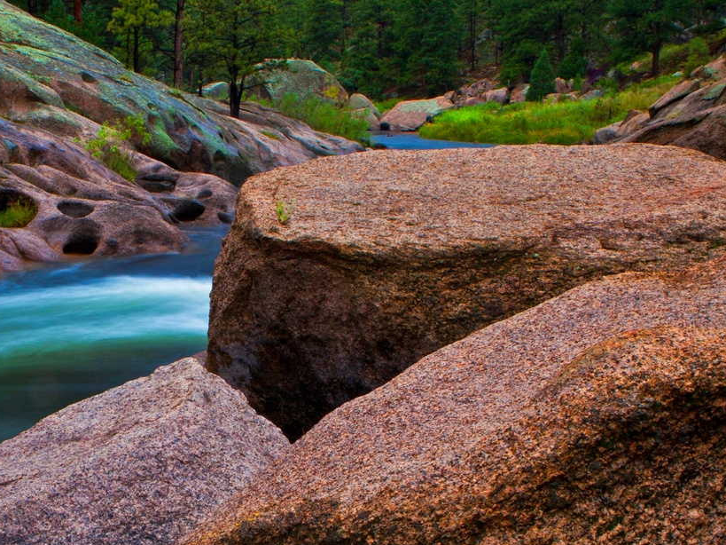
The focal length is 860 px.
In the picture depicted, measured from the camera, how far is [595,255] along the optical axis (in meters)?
4.61

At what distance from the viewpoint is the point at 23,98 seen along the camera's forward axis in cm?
1895

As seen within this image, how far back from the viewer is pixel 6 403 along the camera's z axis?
7.60 meters

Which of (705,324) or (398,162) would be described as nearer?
(705,324)

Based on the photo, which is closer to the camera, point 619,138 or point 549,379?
point 549,379

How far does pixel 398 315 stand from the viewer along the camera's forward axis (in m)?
4.62

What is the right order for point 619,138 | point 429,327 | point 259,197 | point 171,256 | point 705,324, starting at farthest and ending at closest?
point 619,138
point 171,256
point 259,197
point 429,327
point 705,324

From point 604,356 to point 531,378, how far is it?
0.31 metres

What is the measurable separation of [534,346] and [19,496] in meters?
2.16

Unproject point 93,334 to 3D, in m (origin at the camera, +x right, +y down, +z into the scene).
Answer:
(-3.29, 0.75, 10.07)

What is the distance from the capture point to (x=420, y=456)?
7.94 feet

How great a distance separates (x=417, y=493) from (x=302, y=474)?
1.62ft

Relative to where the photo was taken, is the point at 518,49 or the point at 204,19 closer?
the point at 204,19

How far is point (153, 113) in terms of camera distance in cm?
2365

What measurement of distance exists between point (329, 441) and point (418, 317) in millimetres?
1810

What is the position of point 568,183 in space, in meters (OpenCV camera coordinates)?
(1.15, -0.51, 5.50)

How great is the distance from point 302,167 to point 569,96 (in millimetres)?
64405

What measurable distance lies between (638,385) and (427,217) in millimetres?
2798

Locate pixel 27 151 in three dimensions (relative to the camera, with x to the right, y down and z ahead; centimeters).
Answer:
(-659, -241, 1611)

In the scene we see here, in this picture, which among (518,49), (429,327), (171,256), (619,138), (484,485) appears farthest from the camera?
(518,49)

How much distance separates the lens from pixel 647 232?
15.5ft

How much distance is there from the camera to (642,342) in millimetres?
2463

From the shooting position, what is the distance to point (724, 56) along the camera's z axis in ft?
102
